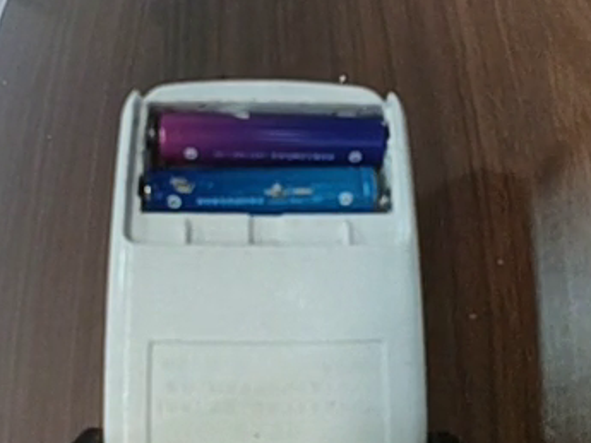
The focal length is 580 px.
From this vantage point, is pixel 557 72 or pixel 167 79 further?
pixel 167 79

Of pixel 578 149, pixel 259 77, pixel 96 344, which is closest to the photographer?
pixel 578 149

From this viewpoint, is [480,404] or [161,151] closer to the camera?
[161,151]

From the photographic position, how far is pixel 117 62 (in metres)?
0.318

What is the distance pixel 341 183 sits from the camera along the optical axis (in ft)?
0.337

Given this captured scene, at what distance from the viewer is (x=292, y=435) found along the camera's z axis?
0.086 meters

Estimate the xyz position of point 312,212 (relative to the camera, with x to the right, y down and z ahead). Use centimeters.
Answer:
(0.3, -0.2, 10.2)

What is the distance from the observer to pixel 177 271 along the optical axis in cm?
9.3

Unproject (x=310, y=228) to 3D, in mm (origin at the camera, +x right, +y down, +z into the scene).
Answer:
(3, 1, 98)

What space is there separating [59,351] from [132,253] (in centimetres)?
21.6

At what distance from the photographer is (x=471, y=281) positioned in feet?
0.438

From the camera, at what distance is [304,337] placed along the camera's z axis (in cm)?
9.1

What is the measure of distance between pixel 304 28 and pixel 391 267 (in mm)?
133

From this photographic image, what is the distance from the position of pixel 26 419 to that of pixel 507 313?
273 mm

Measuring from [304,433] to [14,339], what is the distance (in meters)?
0.299

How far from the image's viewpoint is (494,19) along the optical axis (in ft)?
0.477

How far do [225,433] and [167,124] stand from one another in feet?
0.181

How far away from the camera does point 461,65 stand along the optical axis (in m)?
0.150

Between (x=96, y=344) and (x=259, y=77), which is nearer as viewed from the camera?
(x=259, y=77)

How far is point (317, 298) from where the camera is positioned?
0.093 m

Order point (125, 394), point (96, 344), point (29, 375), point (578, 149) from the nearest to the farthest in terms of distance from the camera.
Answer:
1. point (125, 394)
2. point (578, 149)
3. point (96, 344)
4. point (29, 375)

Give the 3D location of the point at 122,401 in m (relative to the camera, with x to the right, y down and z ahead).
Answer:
(-0.027, 0.029, 0.086)
